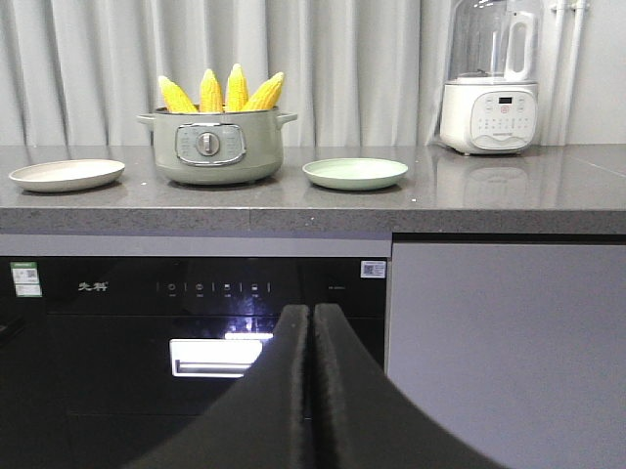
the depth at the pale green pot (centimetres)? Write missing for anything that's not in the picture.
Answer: 83.4 cm
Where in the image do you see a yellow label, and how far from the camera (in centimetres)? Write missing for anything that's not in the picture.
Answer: missing
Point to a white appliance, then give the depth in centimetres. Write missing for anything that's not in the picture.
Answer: (489, 107), 110.8 cm
